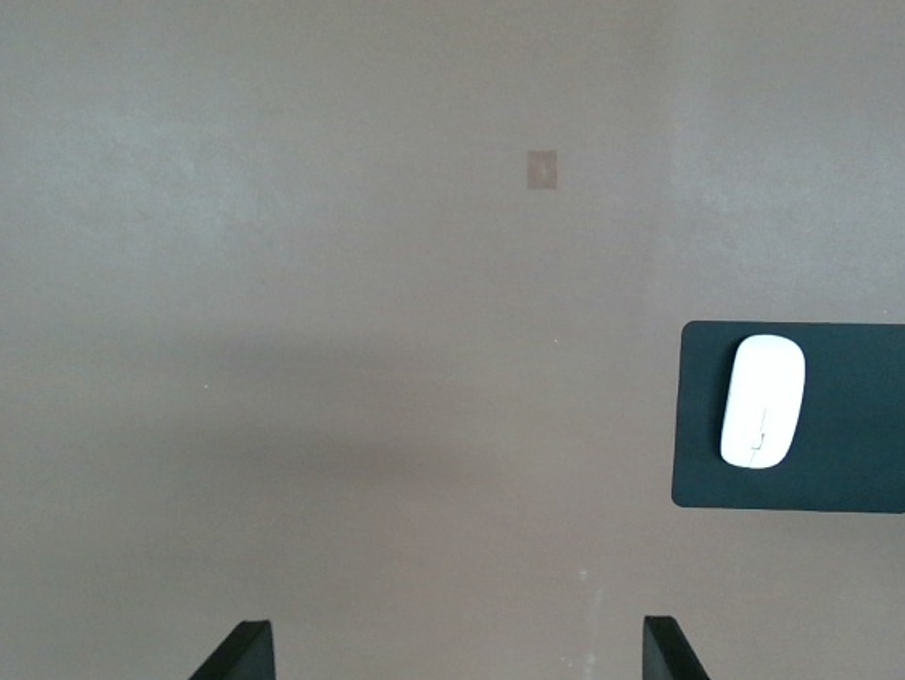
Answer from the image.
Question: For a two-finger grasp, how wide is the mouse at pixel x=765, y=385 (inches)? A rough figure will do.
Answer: 2

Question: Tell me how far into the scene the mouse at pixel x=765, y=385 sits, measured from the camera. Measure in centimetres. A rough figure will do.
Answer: 50

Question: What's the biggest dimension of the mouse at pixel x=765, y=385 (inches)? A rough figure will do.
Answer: 4

